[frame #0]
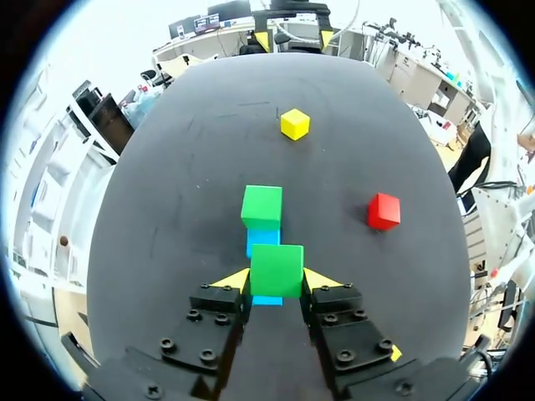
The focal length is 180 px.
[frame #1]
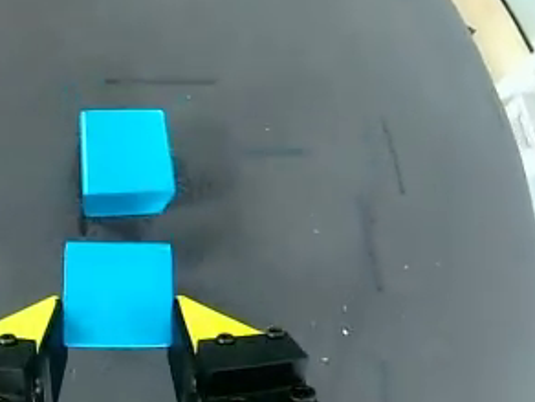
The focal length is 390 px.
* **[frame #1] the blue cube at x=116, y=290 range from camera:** 3.8 in
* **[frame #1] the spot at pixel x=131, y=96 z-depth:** 6.1 in
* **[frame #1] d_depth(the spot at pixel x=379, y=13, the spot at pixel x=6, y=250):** 5.2 in
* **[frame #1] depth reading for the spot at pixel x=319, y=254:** 6.7 in
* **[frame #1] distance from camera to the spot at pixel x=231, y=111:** 6.8 in
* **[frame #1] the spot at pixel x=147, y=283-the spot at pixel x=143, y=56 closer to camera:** the spot at pixel x=147, y=283
